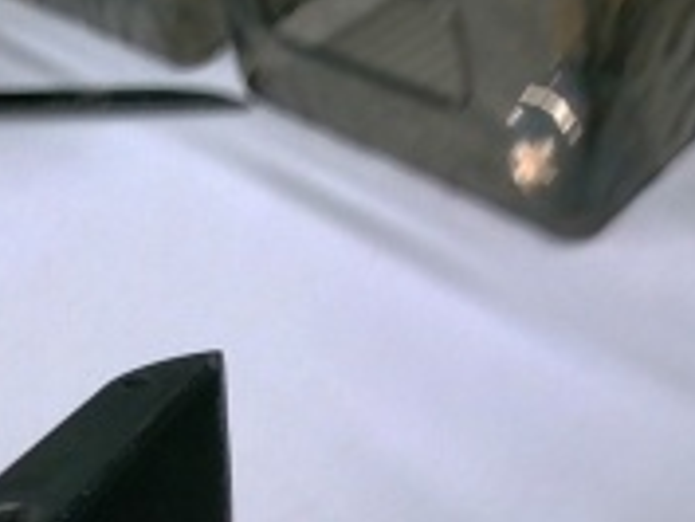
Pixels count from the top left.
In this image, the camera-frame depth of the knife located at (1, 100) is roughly 13.4 inches.
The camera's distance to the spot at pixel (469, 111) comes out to 8.9 inches.
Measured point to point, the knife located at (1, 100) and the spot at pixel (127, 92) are 1.8 inches apart.
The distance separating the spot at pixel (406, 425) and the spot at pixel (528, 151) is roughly 3.1 inches.
